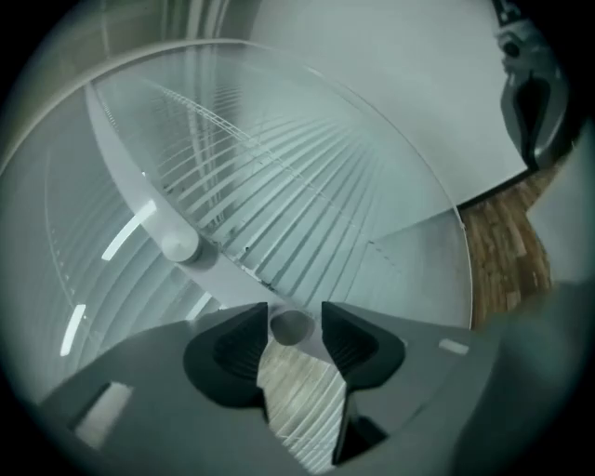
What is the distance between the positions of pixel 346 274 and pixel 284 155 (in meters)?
0.205

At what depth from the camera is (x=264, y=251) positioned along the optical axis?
151mm

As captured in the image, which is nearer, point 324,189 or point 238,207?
point 238,207

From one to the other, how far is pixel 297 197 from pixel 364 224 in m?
0.128

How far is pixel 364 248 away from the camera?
0.213 meters

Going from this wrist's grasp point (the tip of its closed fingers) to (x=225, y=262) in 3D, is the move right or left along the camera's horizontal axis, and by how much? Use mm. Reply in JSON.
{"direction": "left", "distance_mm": 63}

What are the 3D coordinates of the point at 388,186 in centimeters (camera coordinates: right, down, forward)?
(22.7, -12.6, 30.8)

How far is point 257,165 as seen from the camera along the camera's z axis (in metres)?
0.188

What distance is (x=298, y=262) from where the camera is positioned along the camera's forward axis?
0.532 ft

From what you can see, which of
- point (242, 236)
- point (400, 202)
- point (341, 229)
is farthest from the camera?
point (400, 202)

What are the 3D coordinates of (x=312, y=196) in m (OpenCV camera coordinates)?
(0.022, -0.059, 0.202)

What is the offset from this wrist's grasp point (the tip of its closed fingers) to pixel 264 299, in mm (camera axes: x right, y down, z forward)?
(-34, -4, -8)

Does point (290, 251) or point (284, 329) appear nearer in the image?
point (284, 329)

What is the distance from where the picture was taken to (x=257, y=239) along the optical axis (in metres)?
0.152

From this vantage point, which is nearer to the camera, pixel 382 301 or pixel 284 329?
pixel 284 329

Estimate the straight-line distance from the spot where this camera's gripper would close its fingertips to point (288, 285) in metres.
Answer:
0.043

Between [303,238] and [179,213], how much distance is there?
13.4 centimetres

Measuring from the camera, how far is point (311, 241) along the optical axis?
178 millimetres

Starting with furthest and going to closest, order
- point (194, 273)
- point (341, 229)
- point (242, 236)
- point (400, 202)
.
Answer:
point (400, 202), point (341, 229), point (242, 236), point (194, 273)

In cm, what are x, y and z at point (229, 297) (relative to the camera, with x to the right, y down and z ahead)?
(-5.1, 4.5, 9.3)

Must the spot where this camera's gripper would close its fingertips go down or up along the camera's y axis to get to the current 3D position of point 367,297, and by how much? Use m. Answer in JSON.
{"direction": "down", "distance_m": 0.039}

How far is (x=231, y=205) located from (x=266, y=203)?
43 mm

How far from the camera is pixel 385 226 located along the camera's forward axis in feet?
0.832

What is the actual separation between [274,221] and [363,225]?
15.4cm

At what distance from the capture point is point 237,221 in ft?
0.490

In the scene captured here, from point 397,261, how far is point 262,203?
0.870ft

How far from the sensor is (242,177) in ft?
0.572
